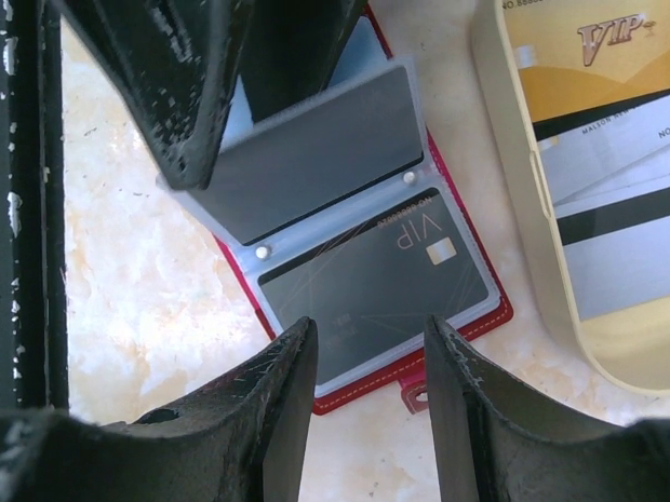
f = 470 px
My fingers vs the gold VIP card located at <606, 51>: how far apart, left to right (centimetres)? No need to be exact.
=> Just about 10 cm to the right.
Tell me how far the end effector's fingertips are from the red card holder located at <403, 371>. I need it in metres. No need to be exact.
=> My estimate: 0.07 m.
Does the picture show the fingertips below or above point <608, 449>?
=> The fingertips appear above point <608, 449> in the picture.
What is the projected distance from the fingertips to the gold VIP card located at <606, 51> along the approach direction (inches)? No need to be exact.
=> The gold VIP card located at <606, 51>: 4 in.
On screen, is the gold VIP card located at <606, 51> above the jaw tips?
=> Yes.
